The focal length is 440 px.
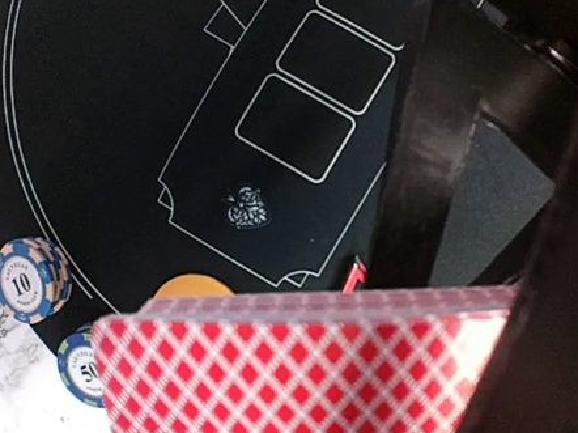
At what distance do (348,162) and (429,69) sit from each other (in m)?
0.13

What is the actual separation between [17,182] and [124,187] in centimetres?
6.8

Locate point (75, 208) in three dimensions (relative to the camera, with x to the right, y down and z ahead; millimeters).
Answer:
(-108, -4, 206)

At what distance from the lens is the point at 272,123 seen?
0.20 metres

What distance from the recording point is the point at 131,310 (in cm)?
20.9

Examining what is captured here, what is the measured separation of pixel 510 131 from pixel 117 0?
0.20 meters

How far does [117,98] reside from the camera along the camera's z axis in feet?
0.66

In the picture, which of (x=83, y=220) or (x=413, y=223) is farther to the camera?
(x=83, y=220)

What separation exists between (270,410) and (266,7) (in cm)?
18.6

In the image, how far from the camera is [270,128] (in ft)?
0.64

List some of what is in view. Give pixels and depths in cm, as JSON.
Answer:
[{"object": "deck", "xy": [296, 416], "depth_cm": 4.8}]

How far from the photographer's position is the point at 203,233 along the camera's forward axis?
20.2 centimetres

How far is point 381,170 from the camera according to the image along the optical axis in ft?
0.63

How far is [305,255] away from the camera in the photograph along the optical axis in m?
0.20

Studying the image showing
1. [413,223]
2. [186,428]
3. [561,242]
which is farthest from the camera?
[413,223]

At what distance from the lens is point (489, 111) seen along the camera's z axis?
0.07 metres

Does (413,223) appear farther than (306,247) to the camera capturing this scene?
No

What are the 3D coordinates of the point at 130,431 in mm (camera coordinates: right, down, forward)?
(-22, 28, 51)
